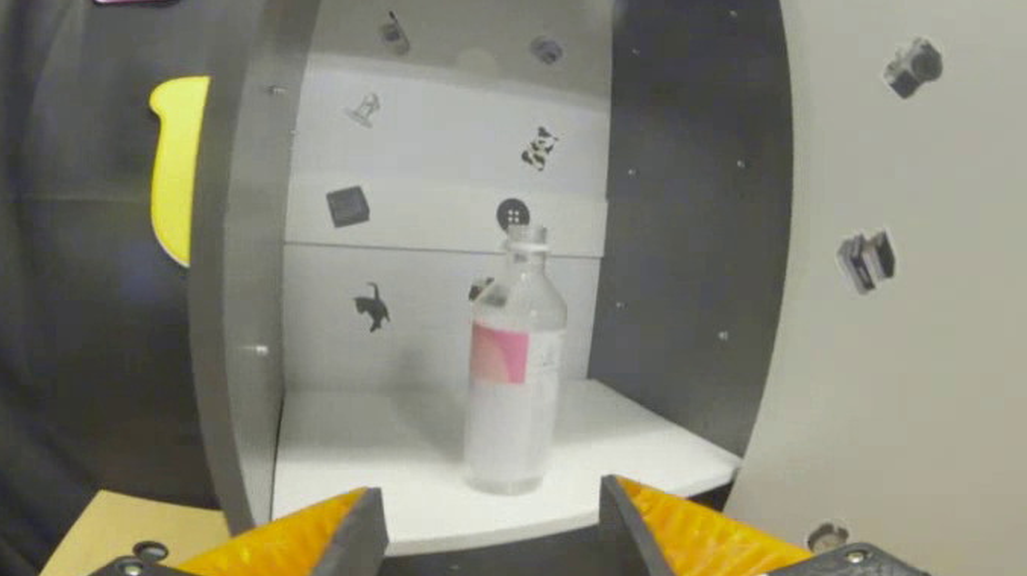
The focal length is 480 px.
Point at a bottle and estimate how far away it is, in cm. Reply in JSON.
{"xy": [518, 305], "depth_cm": 30.0}
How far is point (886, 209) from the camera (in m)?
0.242
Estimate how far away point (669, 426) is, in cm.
43.4
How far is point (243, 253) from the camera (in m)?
0.223
